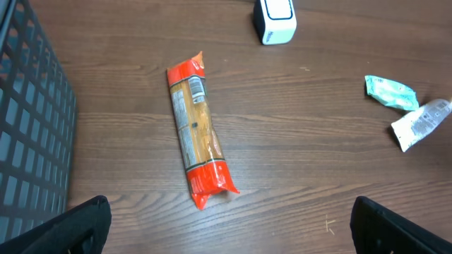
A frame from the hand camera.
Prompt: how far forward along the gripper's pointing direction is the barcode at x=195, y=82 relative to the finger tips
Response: Roughly 0.378 m

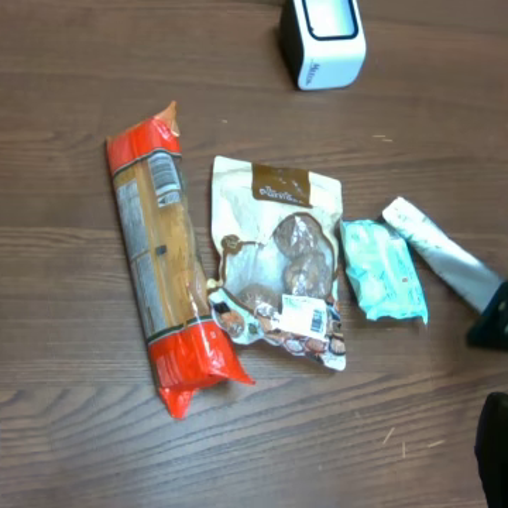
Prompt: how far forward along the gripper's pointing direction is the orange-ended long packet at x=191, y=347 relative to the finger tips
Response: Roughly 0.245 m

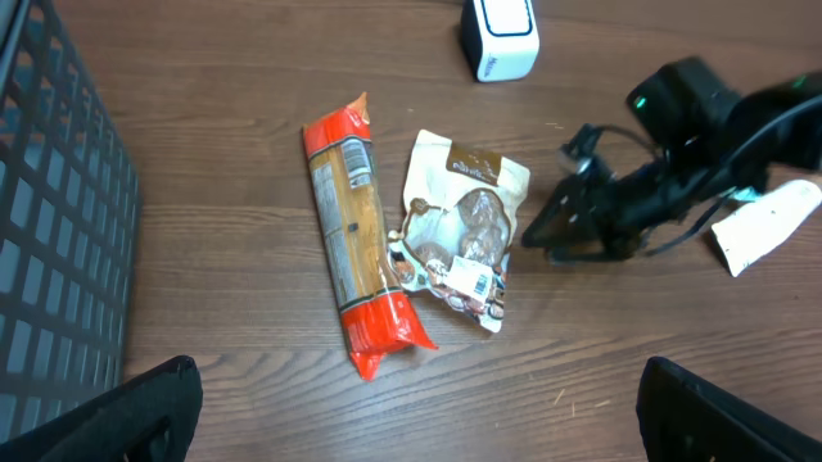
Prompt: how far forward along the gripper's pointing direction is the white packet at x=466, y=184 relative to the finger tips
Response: Roughly 0.406 m

